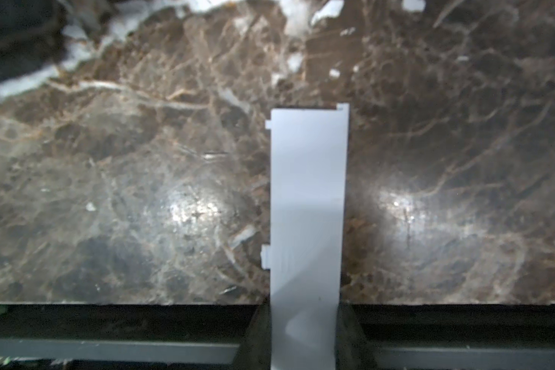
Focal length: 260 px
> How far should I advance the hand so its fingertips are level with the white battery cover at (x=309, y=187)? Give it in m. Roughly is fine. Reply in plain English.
In the pointing direction, the distance still to close between the jaws and the white battery cover at (x=309, y=187) is 0.01 metres.
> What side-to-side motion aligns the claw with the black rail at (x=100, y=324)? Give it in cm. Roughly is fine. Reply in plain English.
The sideways correction needed to align the end effector with the black rail at (x=100, y=324) is 8 centimetres left.
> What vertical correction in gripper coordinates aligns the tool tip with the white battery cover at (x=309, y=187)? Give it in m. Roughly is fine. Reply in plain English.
The TCP, moving up or down in the gripper frame to center on the white battery cover at (x=309, y=187), needs to go 0.04 metres up.
